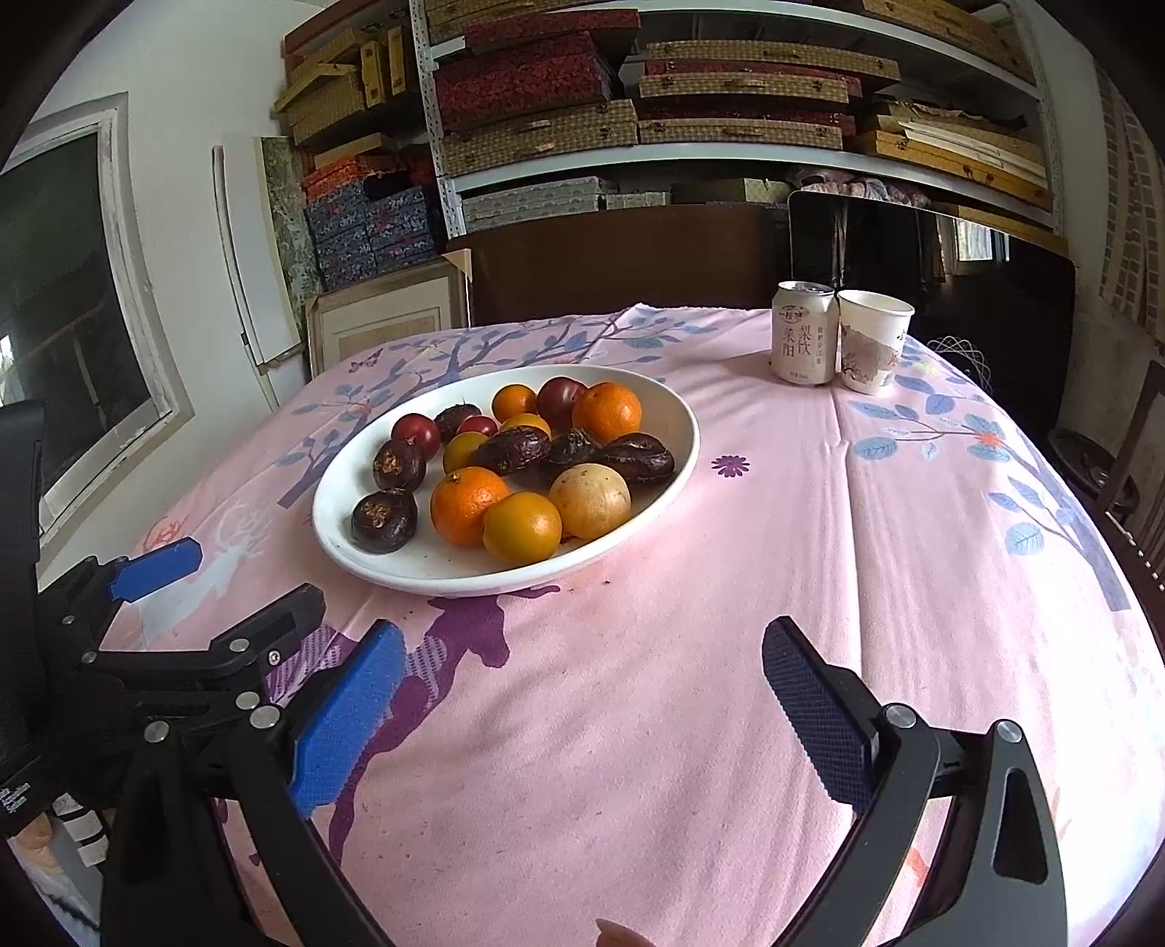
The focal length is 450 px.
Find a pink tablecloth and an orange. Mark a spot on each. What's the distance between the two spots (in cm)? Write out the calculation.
Pink tablecloth: at (802, 547), depth ≈ 21.8 cm
Orange: at (468, 505), depth ≈ 22.2 cm
Gap across the image ≈ 17.5 cm
Depth gap = 22.2 - 21.8 = 0.4 cm
Distance = √(gap across the image² + depth gap²) = √(17.5² + 0.4²) = 17.5 cm
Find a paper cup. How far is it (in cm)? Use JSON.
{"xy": [872, 339], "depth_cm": 30.6}
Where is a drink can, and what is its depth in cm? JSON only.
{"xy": [803, 332], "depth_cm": 33.8}
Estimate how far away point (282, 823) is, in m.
0.038
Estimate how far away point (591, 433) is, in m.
0.288
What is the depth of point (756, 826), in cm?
11.5
